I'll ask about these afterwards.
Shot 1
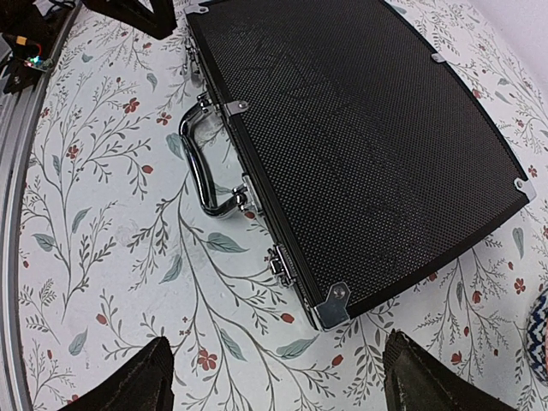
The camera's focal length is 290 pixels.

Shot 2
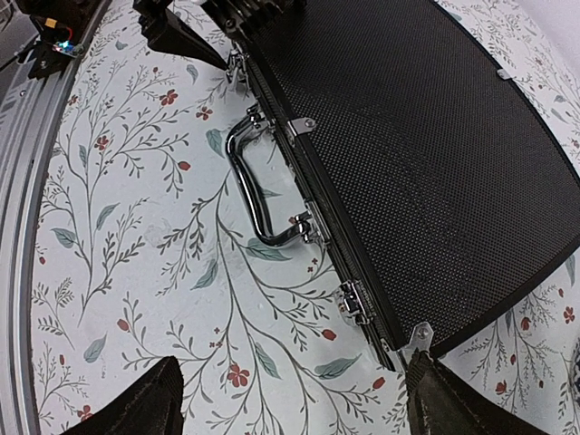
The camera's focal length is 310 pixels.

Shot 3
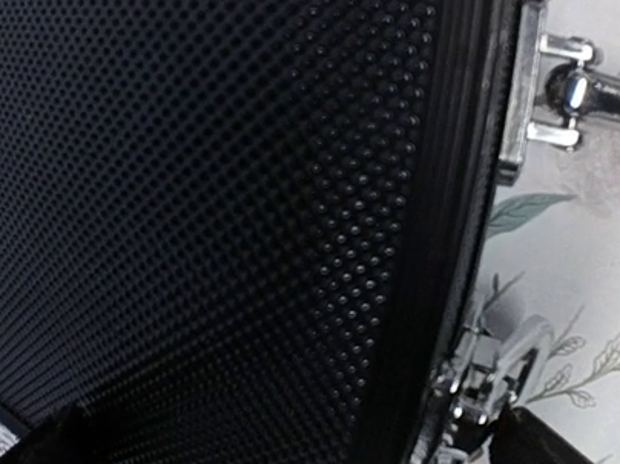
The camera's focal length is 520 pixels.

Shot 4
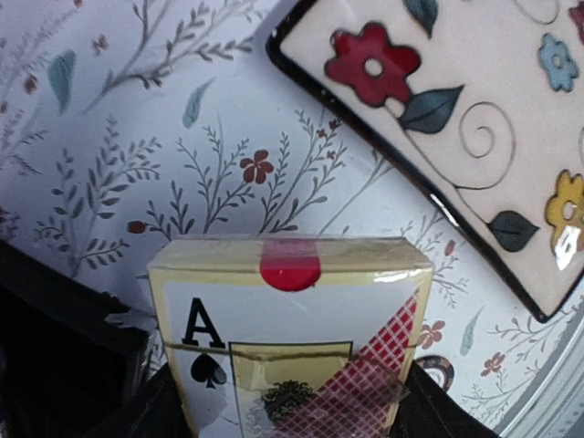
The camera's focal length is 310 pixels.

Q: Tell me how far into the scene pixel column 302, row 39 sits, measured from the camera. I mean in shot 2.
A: 0.205 metres
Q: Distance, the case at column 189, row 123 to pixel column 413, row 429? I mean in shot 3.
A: 0.052 metres
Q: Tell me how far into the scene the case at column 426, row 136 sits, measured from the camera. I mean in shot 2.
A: 0.176 metres
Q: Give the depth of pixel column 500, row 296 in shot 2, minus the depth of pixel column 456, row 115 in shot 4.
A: 0.022 metres
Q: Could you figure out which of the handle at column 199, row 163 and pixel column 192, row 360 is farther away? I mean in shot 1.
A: the handle at column 199, row 163
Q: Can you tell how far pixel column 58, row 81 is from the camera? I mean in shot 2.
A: 0.283 metres
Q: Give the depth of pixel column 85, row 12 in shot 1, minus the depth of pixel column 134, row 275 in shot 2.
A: 0.132 metres
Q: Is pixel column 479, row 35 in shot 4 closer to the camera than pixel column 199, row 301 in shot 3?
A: no
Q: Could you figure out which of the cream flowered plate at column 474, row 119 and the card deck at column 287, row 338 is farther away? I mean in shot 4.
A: the cream flowered plate
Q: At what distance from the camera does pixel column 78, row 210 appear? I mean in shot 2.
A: 0.224 metres
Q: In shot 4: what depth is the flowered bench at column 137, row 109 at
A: 0.124 metres
